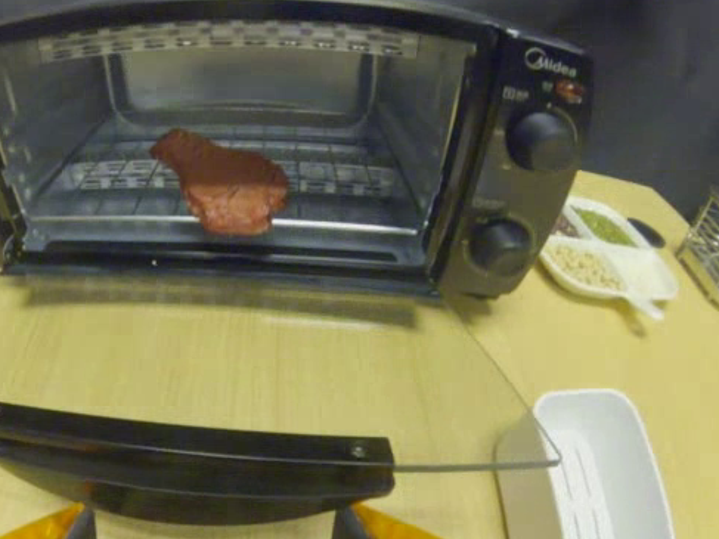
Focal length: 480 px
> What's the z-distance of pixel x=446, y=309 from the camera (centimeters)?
Approx. 31.5 cm
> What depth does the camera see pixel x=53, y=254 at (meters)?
Approx. 0.250 m
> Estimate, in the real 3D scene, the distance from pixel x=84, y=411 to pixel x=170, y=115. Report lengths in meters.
Approx. 0.333 m
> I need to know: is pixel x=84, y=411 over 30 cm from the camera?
No
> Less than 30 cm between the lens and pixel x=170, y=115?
No
